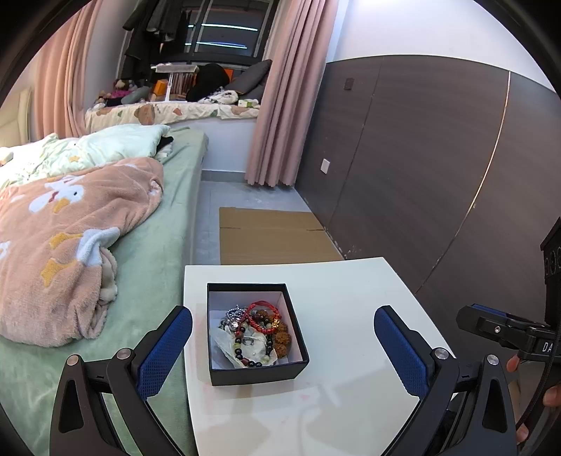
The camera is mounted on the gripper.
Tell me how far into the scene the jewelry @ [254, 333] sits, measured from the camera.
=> 24cm
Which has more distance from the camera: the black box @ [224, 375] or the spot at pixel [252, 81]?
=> the spot at pixel [252, 81]
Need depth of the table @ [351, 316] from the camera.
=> 34cm
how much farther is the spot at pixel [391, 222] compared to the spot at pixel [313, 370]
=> 63cm
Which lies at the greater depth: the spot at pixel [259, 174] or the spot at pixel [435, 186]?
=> the spot at pixel [259, 174]
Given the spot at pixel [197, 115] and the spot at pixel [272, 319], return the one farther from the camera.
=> the spot at pixel [197, 115]
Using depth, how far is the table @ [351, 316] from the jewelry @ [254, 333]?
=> 18cm
